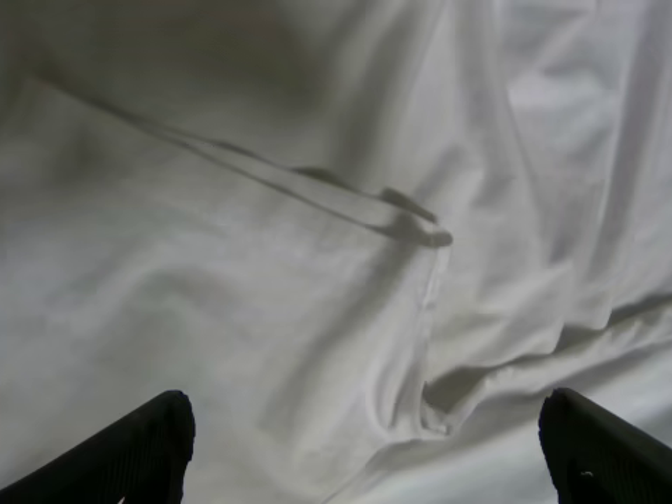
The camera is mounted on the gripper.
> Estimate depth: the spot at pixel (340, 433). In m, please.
~0.203 meters
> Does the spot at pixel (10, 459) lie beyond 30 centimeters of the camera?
no
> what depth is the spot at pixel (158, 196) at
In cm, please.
~16.8 centimeters
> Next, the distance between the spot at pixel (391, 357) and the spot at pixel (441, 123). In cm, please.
~10.7 centimeters
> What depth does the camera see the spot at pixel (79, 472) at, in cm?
~6.3 centimeters
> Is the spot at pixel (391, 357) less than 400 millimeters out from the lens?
yes
